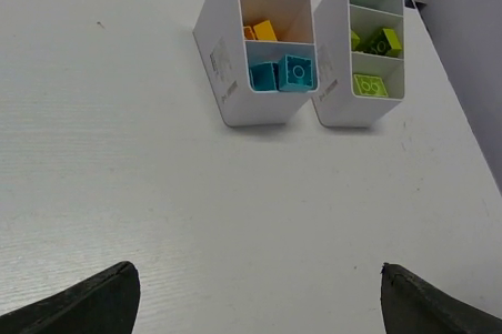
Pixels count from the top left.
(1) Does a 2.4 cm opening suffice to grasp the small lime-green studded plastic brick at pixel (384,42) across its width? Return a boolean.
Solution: false
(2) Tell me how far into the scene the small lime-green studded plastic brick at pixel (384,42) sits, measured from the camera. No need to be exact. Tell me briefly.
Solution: The depth is 56 cm.
